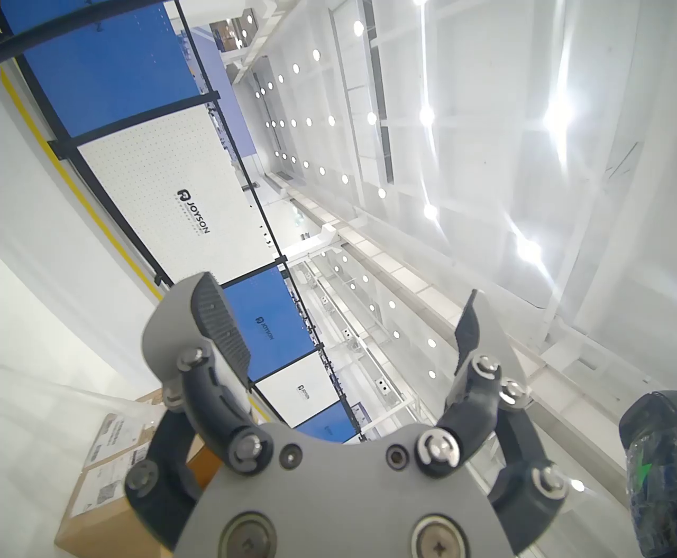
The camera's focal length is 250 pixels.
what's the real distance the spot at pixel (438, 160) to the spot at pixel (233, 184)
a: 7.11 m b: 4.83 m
a: 7.11 m
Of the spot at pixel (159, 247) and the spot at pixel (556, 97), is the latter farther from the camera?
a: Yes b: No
a: Yes
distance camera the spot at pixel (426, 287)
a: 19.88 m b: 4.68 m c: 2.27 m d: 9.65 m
d: 9.65 m
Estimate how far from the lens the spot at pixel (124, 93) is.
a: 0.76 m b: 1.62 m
b: 1.62 m
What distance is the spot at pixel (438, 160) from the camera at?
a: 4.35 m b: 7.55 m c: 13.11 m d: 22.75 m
b: 7.55 m
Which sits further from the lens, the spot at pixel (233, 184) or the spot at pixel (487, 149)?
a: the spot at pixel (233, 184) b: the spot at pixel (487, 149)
b: the spot at pixel (487, 149)
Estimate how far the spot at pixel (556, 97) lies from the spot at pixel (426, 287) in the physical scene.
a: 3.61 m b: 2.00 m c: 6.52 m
c: 6.52 m
